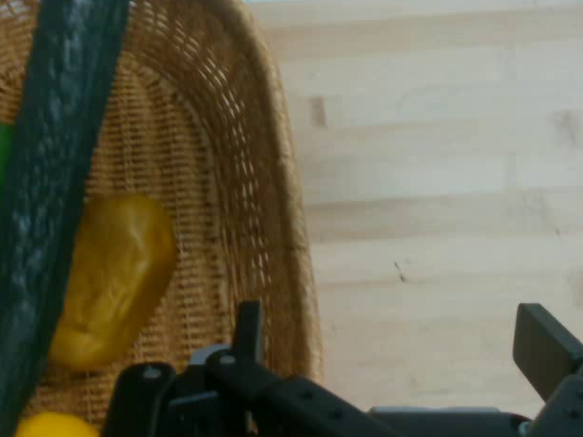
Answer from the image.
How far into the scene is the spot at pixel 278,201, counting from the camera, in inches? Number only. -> 11.0
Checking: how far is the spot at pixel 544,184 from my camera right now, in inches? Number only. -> 13.8
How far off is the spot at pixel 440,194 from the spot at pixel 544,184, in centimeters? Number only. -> 6.3
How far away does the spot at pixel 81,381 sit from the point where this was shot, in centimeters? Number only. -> 32.7
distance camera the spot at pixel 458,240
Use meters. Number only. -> 0.343
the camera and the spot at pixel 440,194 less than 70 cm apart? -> Yes.
